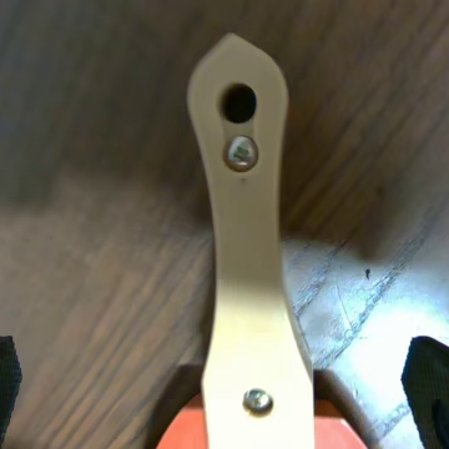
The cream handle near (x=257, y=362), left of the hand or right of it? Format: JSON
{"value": "right"}
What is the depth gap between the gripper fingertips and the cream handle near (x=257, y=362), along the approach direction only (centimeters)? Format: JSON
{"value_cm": 2.0}
